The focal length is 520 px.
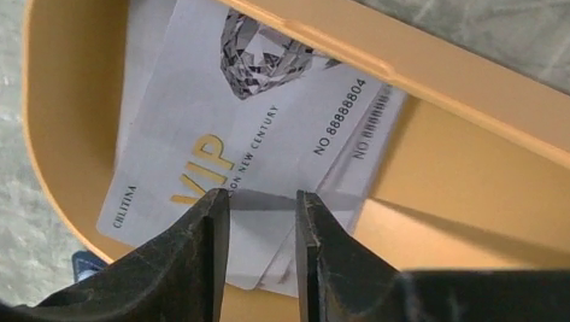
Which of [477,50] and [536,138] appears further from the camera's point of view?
[477,50]

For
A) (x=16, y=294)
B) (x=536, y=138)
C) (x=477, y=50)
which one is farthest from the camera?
(x=16, y=294)

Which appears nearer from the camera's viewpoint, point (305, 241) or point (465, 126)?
point (305, 241)

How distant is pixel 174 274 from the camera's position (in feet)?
0.28

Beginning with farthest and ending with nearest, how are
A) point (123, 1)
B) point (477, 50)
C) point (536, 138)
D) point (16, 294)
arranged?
1. point (16, 294)
2. point (123, 1)
3. point (477, 50)
4. point (536, 138)

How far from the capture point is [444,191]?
0.15 metres

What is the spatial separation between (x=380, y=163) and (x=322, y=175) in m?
0.02

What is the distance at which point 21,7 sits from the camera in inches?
8.53

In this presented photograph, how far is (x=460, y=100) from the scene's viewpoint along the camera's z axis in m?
0.10

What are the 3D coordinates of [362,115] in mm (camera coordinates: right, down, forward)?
(21, -12, 141)

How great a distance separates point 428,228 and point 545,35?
0.06 metres

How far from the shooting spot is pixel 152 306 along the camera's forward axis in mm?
71

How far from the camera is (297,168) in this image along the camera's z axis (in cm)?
14.9

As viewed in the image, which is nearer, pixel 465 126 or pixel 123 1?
pixel 465 126

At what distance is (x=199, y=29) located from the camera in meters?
0.14

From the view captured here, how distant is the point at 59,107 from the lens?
0.17 metres

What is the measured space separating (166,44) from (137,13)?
36 mm

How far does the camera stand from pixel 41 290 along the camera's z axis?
0.30 meters

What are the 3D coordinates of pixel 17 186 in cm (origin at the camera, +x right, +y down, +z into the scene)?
(-14.1, 1.3, 27.3)

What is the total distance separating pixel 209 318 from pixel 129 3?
10.4 cm

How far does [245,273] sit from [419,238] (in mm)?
55

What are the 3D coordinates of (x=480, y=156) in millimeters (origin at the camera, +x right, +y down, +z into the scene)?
(51, -1, 138)

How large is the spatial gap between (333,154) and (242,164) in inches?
1.02
